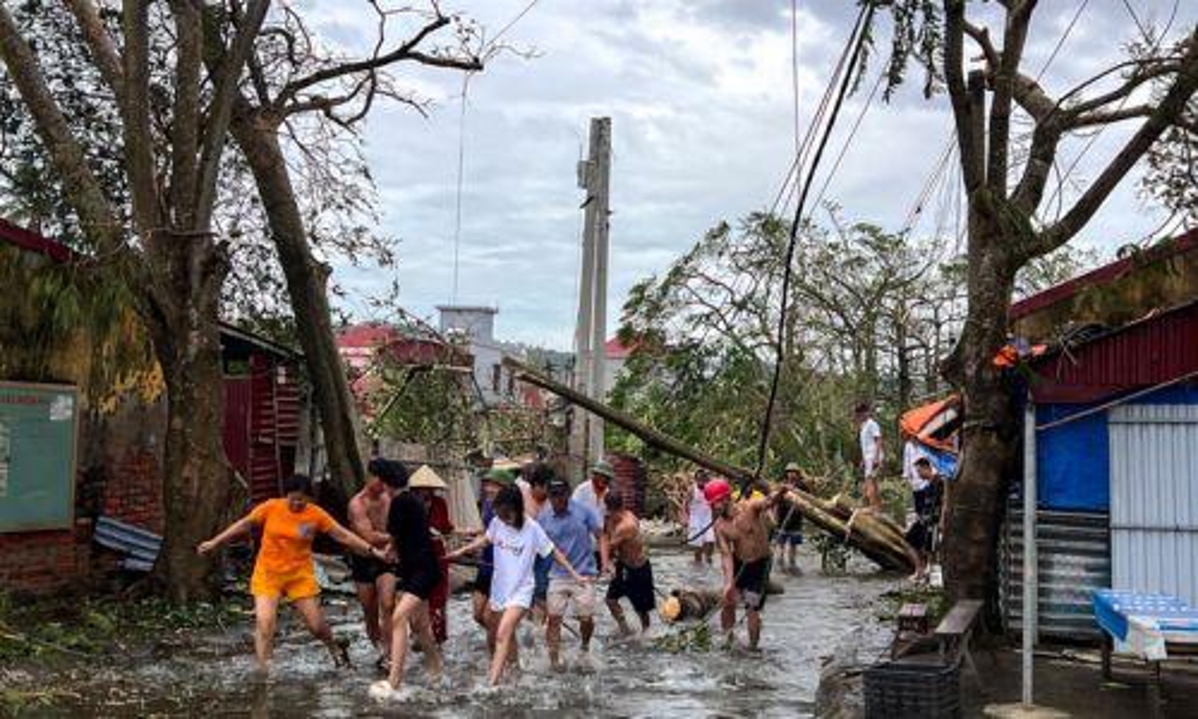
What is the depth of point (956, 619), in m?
9.13
